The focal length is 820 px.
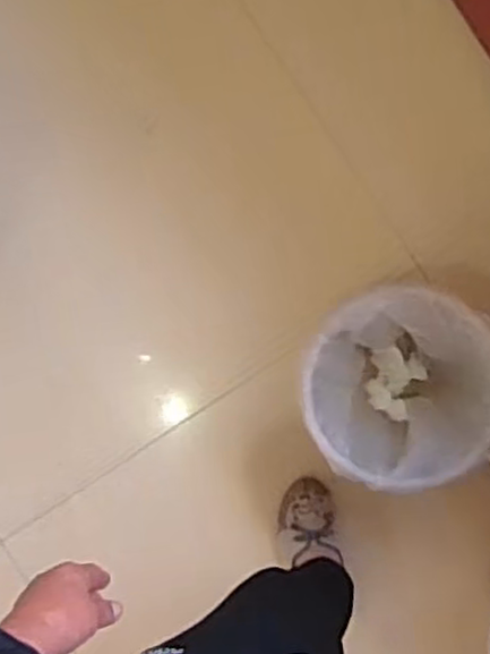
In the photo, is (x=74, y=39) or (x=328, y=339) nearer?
(x=328, y=339)

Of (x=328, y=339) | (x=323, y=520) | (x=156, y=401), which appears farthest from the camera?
(x=156, y=401)

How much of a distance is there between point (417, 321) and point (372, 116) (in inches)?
17.41

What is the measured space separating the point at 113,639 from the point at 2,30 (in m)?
0.962

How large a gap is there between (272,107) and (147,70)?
20.5 centimetres

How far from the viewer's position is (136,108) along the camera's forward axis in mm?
1346

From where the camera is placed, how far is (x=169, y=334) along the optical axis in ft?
4.523

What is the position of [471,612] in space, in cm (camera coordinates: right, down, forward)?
(34.1, 42.9, 121.9)

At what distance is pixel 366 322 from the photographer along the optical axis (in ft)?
3.331

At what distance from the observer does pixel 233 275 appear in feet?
4.536

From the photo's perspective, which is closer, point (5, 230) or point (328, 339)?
point (328, 339)

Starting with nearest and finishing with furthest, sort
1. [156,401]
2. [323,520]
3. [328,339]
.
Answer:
[328,339], [323,520], [156,401]

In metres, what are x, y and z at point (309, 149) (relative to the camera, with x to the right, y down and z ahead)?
(0.102, -0.282, 1.353)

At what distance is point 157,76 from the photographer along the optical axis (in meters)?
1.339

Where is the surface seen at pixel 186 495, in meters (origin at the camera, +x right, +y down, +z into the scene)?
(-0.091, 0.262, 1.262)

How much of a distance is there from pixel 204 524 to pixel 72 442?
26.3 cm

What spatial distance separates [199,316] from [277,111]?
34.9 cm

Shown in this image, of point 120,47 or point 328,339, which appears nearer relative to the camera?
point 328,339

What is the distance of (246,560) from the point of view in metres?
1.229

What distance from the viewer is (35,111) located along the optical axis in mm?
1331

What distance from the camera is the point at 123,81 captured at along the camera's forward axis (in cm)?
133.7

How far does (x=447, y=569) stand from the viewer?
1226 millimetres

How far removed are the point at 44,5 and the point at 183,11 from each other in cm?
21.5
